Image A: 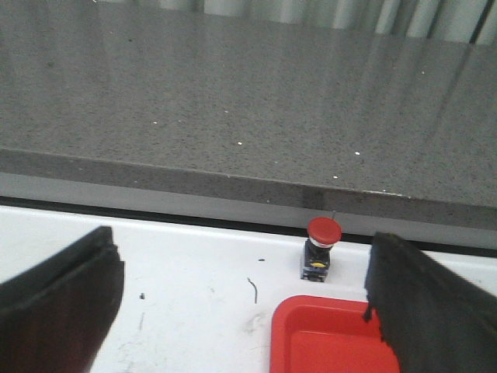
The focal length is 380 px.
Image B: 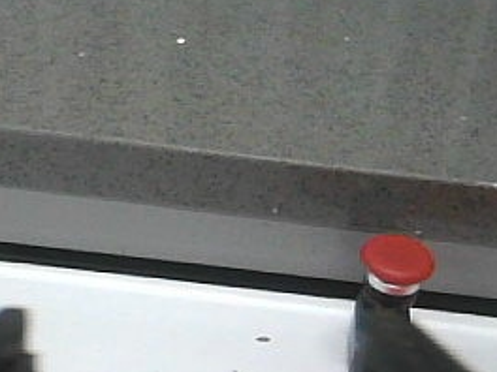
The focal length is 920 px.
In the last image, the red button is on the right.
